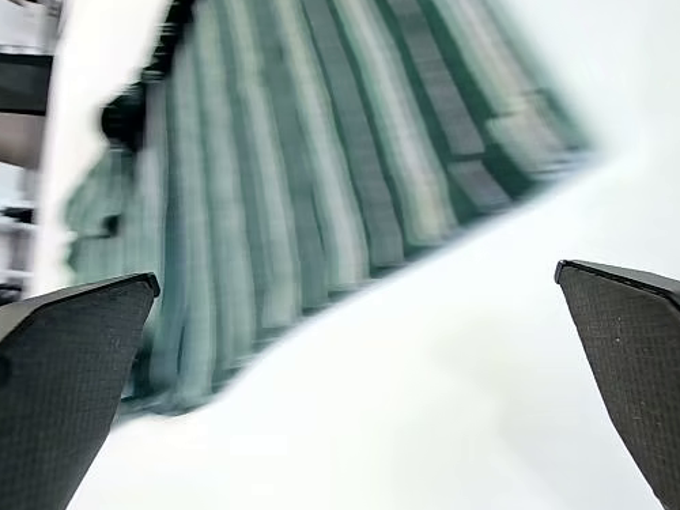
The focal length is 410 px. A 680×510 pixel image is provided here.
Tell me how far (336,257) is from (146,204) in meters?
0.25

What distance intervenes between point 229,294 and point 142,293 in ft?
0.56

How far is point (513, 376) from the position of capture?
0.14 m

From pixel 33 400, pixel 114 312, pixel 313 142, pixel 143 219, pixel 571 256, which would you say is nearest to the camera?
pixel 33 400

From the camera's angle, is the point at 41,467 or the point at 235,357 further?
the point at 235,357

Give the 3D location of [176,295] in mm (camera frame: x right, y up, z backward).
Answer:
(-122, -31, -304)

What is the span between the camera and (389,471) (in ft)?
0.56

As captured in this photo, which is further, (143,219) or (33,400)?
(143,219)

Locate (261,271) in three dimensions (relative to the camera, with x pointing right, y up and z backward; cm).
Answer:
(-4.7, -1.0, -24.3)

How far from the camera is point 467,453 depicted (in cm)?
15.0

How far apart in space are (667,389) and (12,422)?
9.9 centimetres

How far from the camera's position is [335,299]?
20.4cm

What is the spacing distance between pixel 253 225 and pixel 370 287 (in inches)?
3.91

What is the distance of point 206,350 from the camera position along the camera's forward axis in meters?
0.27

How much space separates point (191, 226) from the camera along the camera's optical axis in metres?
0.31

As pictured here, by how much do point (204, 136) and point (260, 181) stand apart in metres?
0.10

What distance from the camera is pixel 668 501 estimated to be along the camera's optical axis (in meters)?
0.07

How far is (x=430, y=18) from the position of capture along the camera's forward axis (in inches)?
7.52

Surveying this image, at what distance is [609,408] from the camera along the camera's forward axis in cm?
8.4

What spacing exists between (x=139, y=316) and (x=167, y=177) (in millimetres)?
291

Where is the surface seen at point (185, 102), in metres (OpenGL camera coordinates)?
(-0.133, 0.132, -0.356)

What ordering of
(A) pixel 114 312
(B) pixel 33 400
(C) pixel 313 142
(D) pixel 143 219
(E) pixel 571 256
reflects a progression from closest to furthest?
(B) pixel 33 400 < (A) pixel 114 312 < (E) pixel 571 256 < (C) pixel 313 142 < (D) pixel 143 219

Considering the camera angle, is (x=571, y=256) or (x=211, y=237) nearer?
(x=571, y=256)
